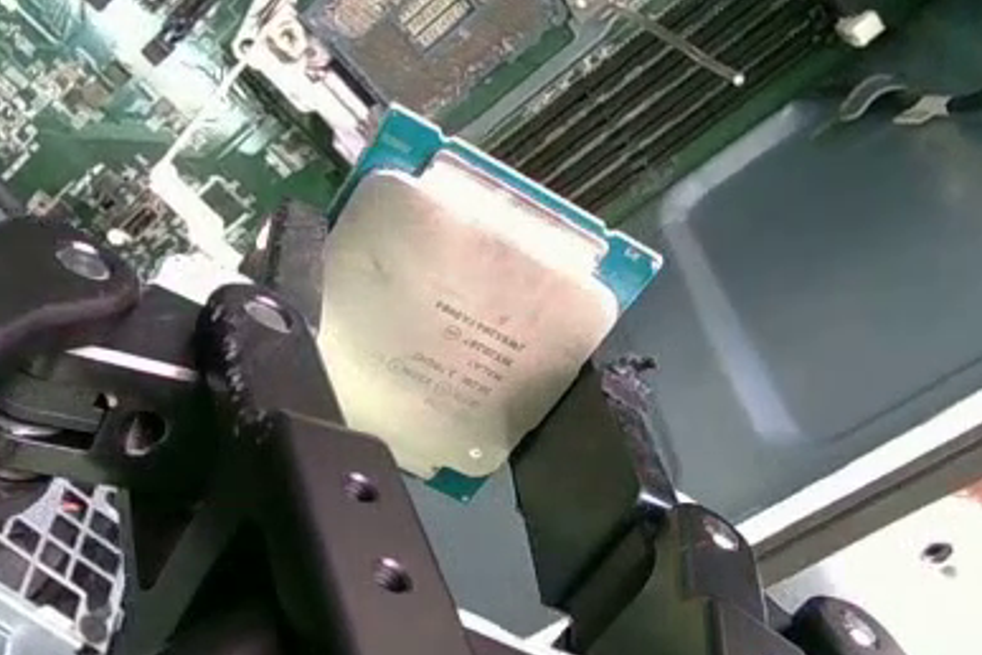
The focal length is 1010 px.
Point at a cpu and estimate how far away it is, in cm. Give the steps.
Pixel: (485, 303)
Edge pixels: (325, 242), (569, 383)
Size in the image = sqrt((569 - 325)^2 + (383 - 242)^2) = 282 px
True size ≈ 4.2 cm
Distance from the camera = focal length * true size / size in the image = 1010 * 4.2 / 282 = 15.0 cm
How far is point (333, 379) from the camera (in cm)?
15.0
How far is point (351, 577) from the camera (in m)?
0.075
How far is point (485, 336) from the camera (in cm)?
14.6
